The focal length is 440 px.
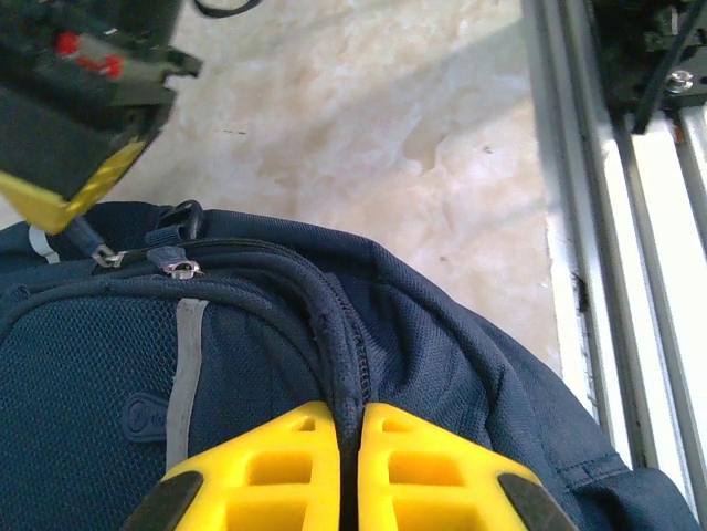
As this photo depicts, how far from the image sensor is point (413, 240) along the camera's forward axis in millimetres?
270

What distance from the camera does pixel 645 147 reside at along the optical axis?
258mm

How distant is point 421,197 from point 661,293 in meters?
0.14

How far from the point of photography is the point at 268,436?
0.07m

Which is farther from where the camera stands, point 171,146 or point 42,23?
point 171,146

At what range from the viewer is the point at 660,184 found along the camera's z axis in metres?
0.25

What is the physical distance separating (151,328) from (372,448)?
4.76 inches

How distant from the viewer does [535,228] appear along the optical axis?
10.01 inches

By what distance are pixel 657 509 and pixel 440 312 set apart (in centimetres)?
8.9

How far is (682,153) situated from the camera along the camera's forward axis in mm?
253

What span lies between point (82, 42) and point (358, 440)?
151 millimetres

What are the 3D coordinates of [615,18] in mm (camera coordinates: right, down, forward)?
(179, -167, 286)

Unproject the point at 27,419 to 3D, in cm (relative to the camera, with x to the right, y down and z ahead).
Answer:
(-12.7, 6.0, 17.0)

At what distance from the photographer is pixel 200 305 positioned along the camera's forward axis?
16.0 centimetres

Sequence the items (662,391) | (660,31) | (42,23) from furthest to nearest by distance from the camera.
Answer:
(660,31) → (662,391) → (42,23)

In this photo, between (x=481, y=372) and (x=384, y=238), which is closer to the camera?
(x=481, y=372)

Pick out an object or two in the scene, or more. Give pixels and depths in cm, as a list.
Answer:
- backpack (343, 331): 10.4 cm
- metal rail (574, 220): 25.5 cm

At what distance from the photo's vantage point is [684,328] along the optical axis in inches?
8.53
